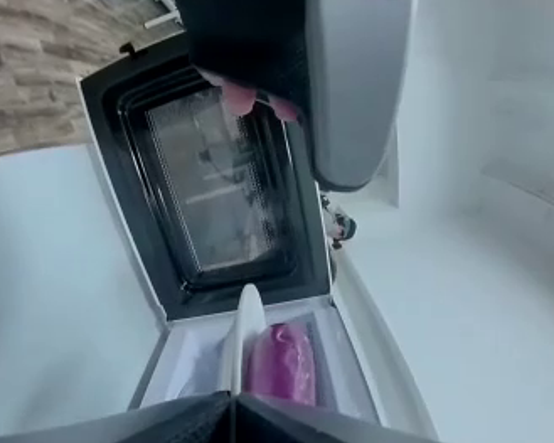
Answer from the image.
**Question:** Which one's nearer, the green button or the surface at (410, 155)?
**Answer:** I don't see any green button in this image.

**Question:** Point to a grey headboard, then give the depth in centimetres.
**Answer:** I don't see the grey headboard anywhere in the frame.

